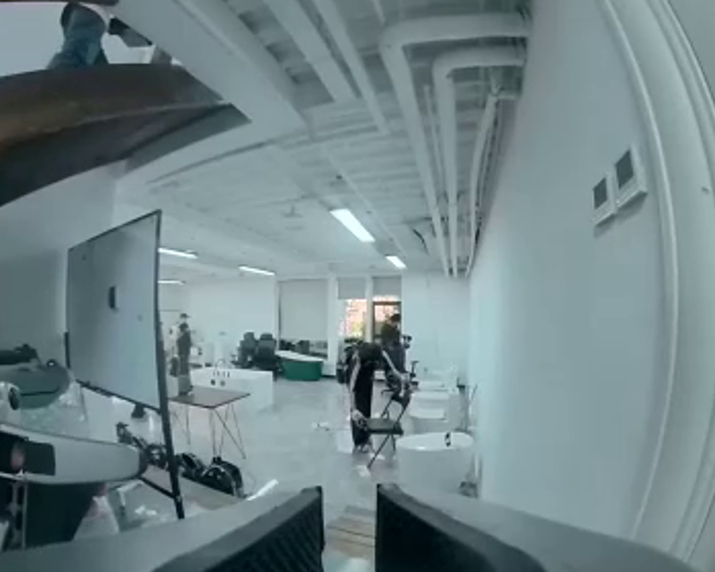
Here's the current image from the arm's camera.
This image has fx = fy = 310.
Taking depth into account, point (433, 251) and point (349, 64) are 2.86 metres apart.
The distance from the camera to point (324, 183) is 2.95 metres.
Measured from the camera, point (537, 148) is 1.04 metres away.
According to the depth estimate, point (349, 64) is 1.19 metres from the camera.
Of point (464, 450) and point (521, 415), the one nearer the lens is point (521, 415).
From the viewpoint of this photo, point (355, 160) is 2.47 metres away.
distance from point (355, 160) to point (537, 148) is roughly 1.66 metres
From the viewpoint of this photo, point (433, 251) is 3.84 metres away.
